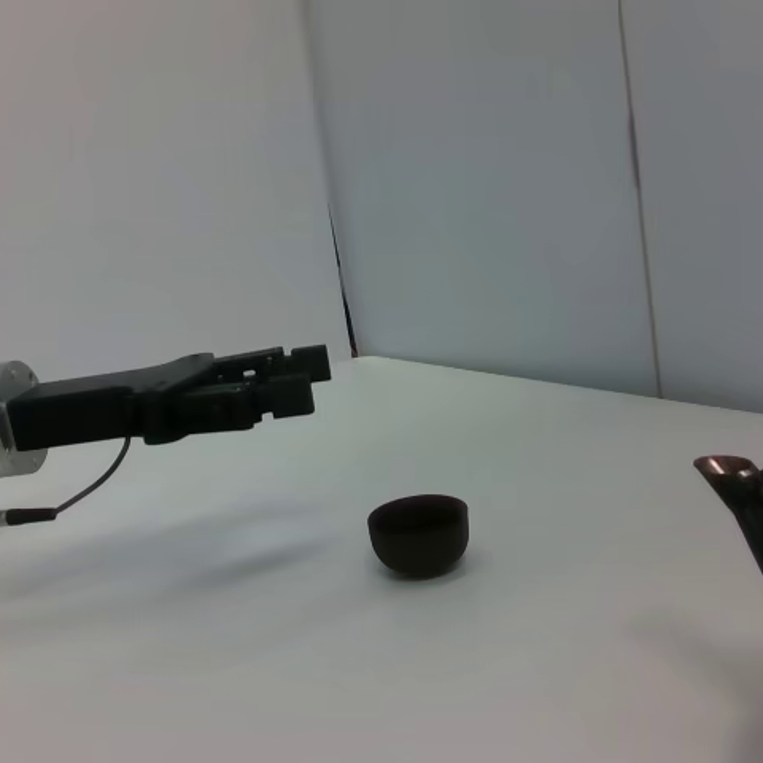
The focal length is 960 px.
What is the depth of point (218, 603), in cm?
48.9
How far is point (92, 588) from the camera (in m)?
0.534
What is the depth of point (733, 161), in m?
0.624
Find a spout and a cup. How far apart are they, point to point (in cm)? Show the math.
Spout: at (746, 477), depth ≈ 30.4 cm
Cup: at (417, 531), depth ≈ 47.6 cm
Offset in the image plane ≈ 9.6 cm
Depth offset = 47.6 - 30.4 = 17.2 cm
Straight-line distance = √(offset in the image plane² + depth offset²) = √(9.6² + 17.2²) = 19.7 cm
